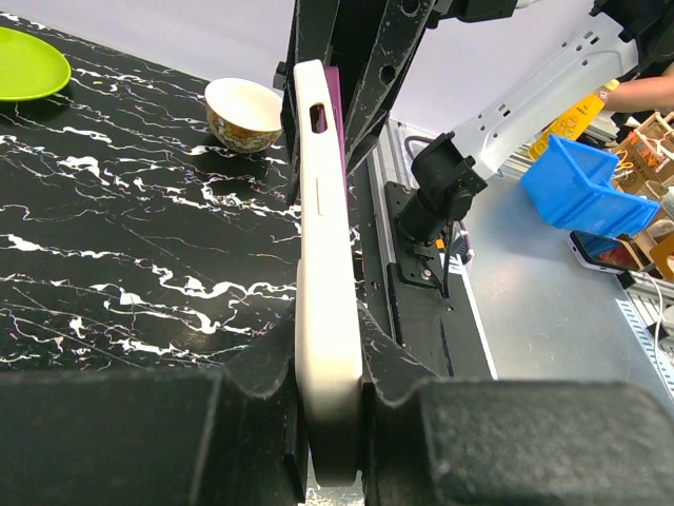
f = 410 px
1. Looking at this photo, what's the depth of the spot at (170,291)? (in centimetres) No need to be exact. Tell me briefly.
I'd say 41 cm.
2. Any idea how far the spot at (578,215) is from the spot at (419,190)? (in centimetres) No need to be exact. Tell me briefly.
Somewhere around 41 cm.
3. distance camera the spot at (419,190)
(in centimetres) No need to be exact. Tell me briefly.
56 cm, roughly.
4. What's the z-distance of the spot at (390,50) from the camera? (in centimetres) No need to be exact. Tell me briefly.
That's 21 cm.
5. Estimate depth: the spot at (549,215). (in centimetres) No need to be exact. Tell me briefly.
Roughly 80 cm.
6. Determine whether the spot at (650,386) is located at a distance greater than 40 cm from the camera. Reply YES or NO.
YES
